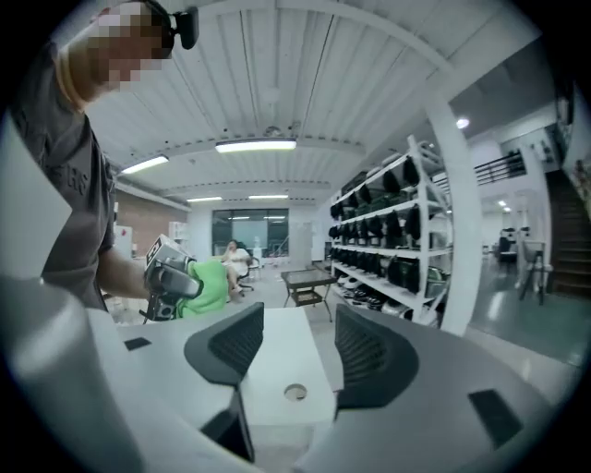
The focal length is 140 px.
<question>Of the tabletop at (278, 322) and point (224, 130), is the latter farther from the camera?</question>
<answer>Yes.</answer>
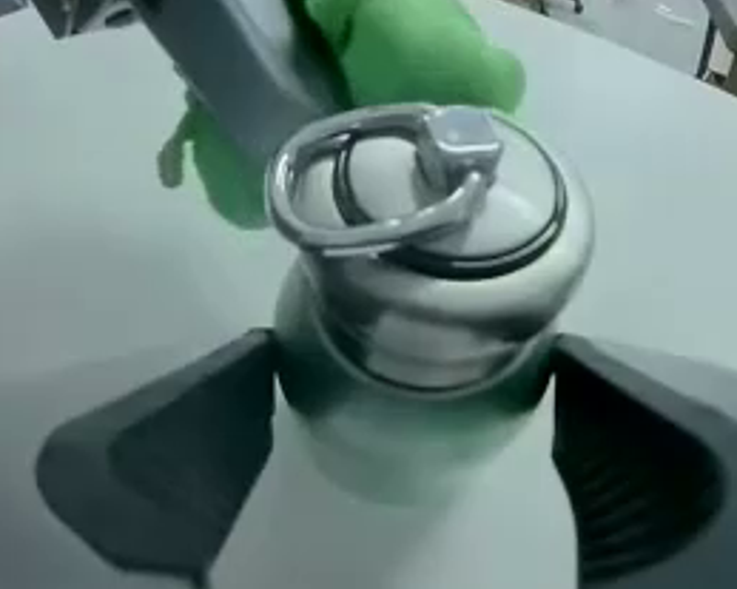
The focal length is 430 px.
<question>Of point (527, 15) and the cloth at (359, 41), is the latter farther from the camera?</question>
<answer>No.</answer>
